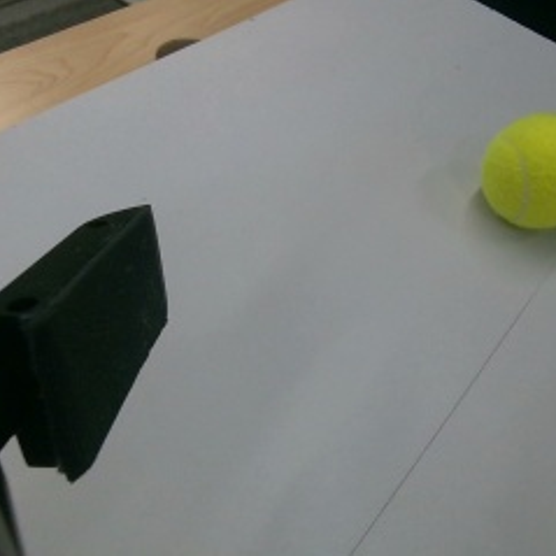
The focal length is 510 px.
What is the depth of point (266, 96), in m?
0.354
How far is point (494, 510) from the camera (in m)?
0.217
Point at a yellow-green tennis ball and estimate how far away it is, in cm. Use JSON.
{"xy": [543, 164], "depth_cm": 27.0}
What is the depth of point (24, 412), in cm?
6.9
